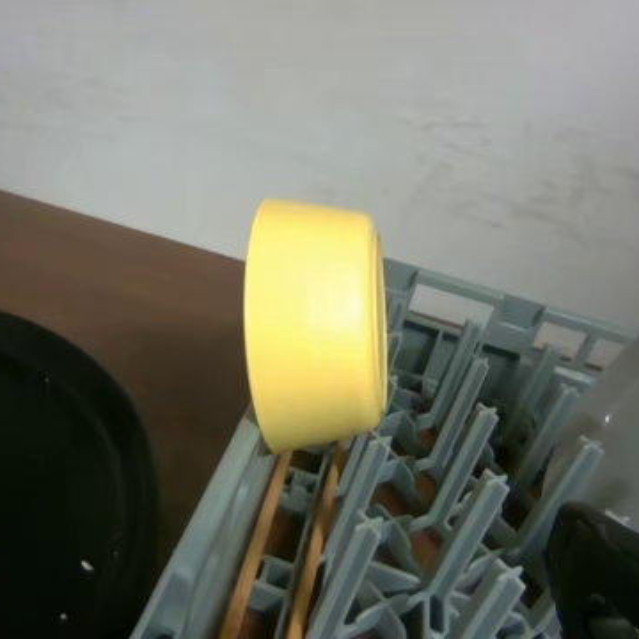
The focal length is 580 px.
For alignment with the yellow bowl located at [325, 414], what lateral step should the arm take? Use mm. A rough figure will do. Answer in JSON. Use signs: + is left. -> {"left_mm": -24}
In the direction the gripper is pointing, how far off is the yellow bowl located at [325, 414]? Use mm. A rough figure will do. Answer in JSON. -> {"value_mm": 109}
